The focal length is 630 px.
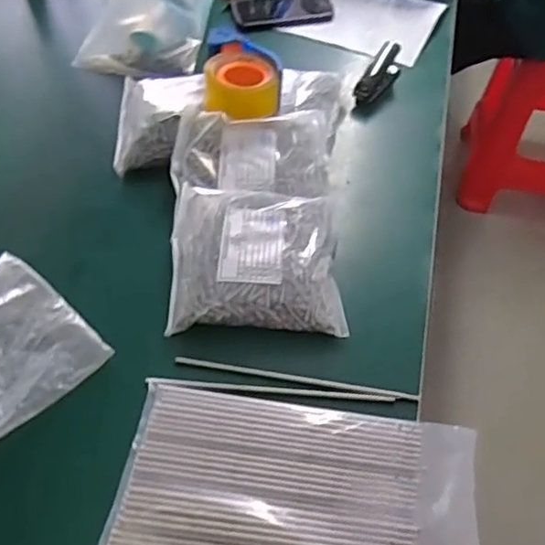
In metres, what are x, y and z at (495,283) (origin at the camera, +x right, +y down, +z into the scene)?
(0.632, 0.030, 1.786)

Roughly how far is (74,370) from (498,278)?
1.41m

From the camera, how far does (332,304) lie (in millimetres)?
683

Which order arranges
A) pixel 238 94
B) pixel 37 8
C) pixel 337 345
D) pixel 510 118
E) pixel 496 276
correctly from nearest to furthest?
pixel 337 345, pixel 238 94, pixel 37 8, pixel 510 118, pixel 496 276

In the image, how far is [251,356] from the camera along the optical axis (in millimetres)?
670

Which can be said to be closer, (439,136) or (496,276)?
(439,136)

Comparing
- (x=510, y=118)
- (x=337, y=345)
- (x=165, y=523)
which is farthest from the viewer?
(x=510, y=118)

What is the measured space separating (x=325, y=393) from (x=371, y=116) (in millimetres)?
439

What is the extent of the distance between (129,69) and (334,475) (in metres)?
0.68

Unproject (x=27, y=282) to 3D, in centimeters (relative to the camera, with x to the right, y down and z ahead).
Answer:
(-27.6, 1.1, 71.4)

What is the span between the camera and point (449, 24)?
3.292 ft

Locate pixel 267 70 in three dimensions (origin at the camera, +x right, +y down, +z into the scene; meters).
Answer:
(-0.006, -0.258, 0.803)

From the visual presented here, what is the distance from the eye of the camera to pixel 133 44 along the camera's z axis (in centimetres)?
94.9

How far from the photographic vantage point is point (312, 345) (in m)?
0.68

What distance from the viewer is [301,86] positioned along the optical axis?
88.3 cm

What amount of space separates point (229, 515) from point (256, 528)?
0.03 meters

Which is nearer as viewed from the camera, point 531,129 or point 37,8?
point 37,8

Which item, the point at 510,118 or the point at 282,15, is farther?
the point at 510,118

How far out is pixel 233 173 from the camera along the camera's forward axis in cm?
76.3

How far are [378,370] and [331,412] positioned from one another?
0.224ft

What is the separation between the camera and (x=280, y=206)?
739 millimetres

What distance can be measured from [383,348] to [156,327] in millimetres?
242

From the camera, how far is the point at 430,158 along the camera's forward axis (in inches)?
32.69
